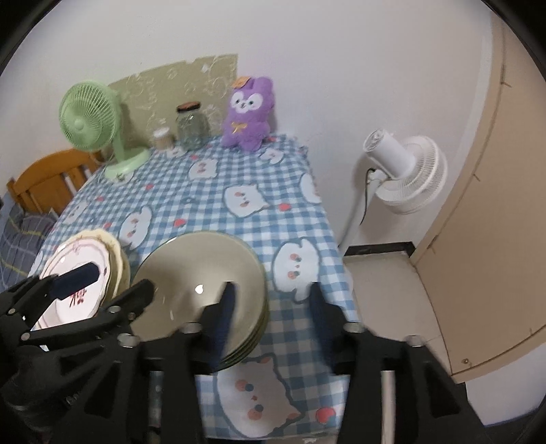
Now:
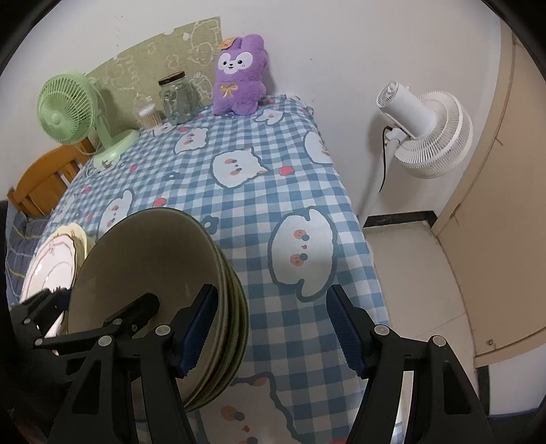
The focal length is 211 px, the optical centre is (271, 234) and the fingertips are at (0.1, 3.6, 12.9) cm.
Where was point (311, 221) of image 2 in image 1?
[303, 247]
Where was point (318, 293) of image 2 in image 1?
[307, 298]
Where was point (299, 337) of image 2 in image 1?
[293, 328]
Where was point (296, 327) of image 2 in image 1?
[291, 321]
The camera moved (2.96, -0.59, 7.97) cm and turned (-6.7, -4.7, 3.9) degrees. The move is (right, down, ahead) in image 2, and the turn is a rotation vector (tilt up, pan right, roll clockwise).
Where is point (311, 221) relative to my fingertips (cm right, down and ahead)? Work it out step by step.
In image 1: (303, 247)
Lens distortion: small
Without the rotation = (303, 247) rotated by (6.7, 4.7, -3.9) degrees = (321, 219)
Shift in x = 321 - 311 = 10 px
Pixels from centre = 321 - 271 = 50 px
Depth = (focal length * move right - pixels from centre * move ahead) / shift = (211 * 2.96 - 50 * 7.97) / 10 = (624.56 - 398.5) / 10 = 226.06 / 10 = 22.6 cm
Right of the camera = (x - centre x) * depth / focal length = (311 - 271) * 22.6 / 211 = 4.3 cm
Down from the camera = (y - centre y) * depth / focal length = (221 - 234) * 22.6 / 211 = -1.4 cm
From the fingertips = (right, down, depth) - fingertips = (4.3, -1.4, 22.6) - (0.1, 3.6, 12.9) = (4.2, -5.0, 9.7) cm
Is that point where the fingertips would close? no
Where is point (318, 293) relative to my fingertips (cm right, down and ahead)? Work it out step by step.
In image 1: (307, 298)
Lens distortion: small
Without the rotation = (307, 298) rotated by (6.7, 4.7, -3.9) degrees = (327, 270)
Shift in y = 270 - 293 = -23 px
Pixels from centre = 270 - 234 = 36 px
Depth = (focal length * move down - pixels from centre * move ahead) / shift = (211 * (-0.59) - 36 * 7.97) / (-23) = (-124.49 - 286.92) / (-23) = -411.41 / (-23) = 17.9 cm
Right of the camera: about 4.2 cm
Down from the camera: about 5.2 cm
From the fingertips = (right, down, depth) - fingertips = (4.2, 5.2, 17.9) - (0.1, 3.6, 12.9) = (4.1, 1.6, 5.0) cm
Is that point where the fingertips would close? no
